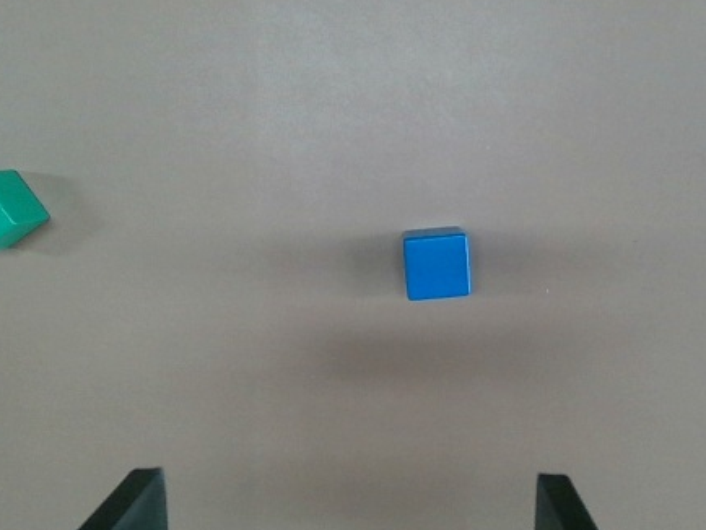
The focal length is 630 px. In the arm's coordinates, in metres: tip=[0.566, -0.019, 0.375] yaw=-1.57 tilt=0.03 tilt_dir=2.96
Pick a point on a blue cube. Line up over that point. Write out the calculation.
Blue cube: pixel (435, 251)
Spot straight below the gripper: (383, 262)
Offset right in the picture ≈ 0.041 m
Offset up in the picture ≈ 0.015 m
Picture right, in the arm's axes = (cos(yaw), sin(yaw)) = (cos(-1.57), sin(-1.57)) = (0.001, -1.000)
Picture up, in the arm's axes = (-sin(yaw), cos(yaw)) = (1.000, 0.001)
Move = offset right × picture right + offset up × picture up = 0.041 × (0.001, -1.000) + 0.015 × (1.000, 0.001) = (0.015, -0.041) m
Goal = tip + move = (0.566, -0.019) + (0.015, -0.041) = (0.581, -0.060) m
Length of the move = √(0.015² + (-0.041)²) = 0.044 m
Lined up before moving (within 0.02 m)? 0.044 ≥ 0.02, so no
